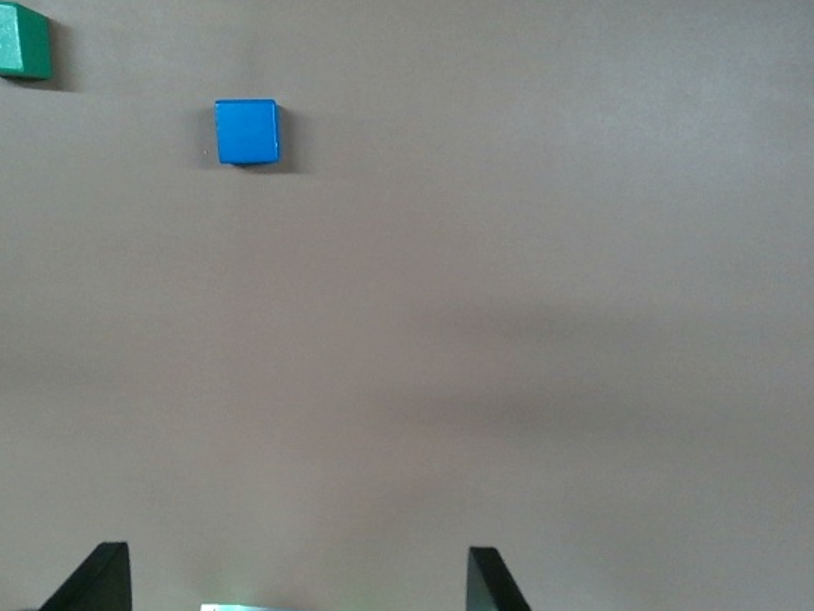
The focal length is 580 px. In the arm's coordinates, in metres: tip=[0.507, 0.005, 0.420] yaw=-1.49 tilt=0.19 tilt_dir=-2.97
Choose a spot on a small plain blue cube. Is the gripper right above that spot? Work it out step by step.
Small plain blue cube: pixel (248, 132)
Going straight down, the gripper lands at: (320, 282)
Offset right in the picture ≈ -0.055 m
Offset up in the picture ≈ 0.136 m
Picture right, in the arm's axes = (cos(yaw), sin(yaw)) = (cos(-1.49), sin(-1.49)) = (0.081, -0.997)
Picture up, in the arm's axes = (-sin(yaw), cos(yaw)) = (0.997, 0.081)
Move = offset right · picture right + offset up · picture up = -0.055 · (0.081, -0.997) + 0.136 · (0.997, 0.081) = (0.131, 0.066) m
Target = tip + move = (0.507, 0.005) + (0.131, 0.066) = (0.638, 0.071) m
Distance to move = √(0.131² + 0.066²) = 0.147 m
Lined up (within 0.02 m)? 0.147 ≥ 0.02, so no
